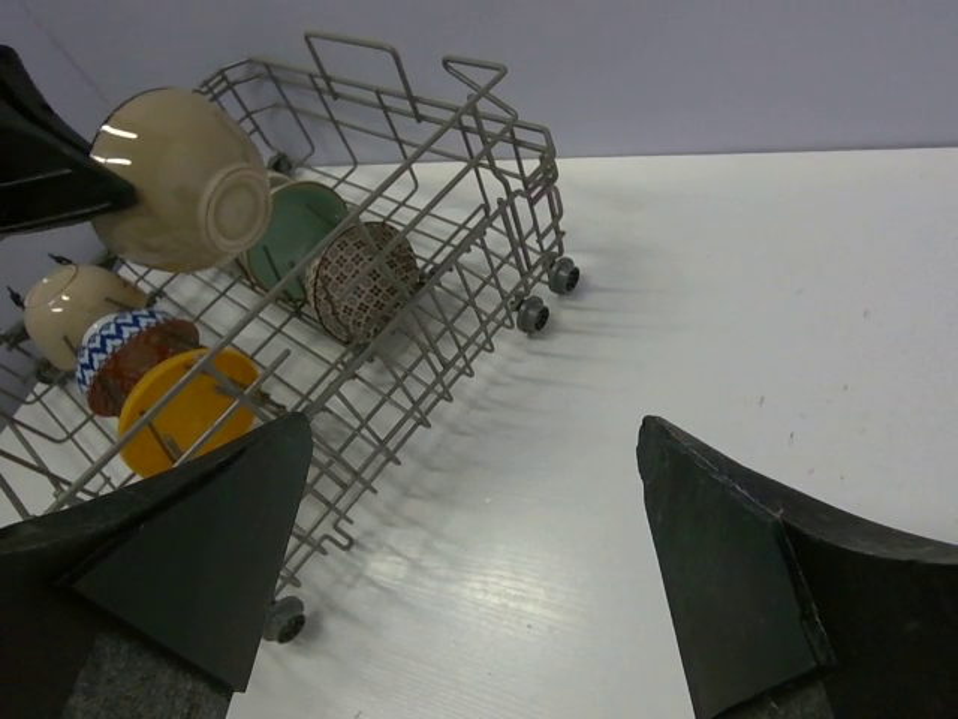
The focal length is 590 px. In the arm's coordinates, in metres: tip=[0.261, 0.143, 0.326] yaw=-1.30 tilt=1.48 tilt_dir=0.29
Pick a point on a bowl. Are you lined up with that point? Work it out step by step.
Bowl: pixel (195, 168)
Going straight down, the gripper lands at: (612, 637)
Gap right in the image ≈ -0.175 m
Gap up in the image ≈ 0.199 m
Image right, in the arm's axes = (cos(yaw), sin(yaw)) = (cos(-1.30), sin(-1.30)) = (0.267, -0.964)
Image up, in the arm's axes = (-sin(yaw), cos(yaw)) = (0.964, 0.267)
Move = gap right × image right + gap up × image up = -0.175 × (0.267, -0.964) + 0.199 × (0.964, 0.267) = (0.145, 0.222) m
Target = tip + move = (0.261, 0.143) + (0.145, 0.222) = (0.406, 0.365) m
Distance to move = √(0.145² + 0.222²) = 0.265 m
Lined up (within 0.02 m)? 0.265 ≥ 0.02, so no
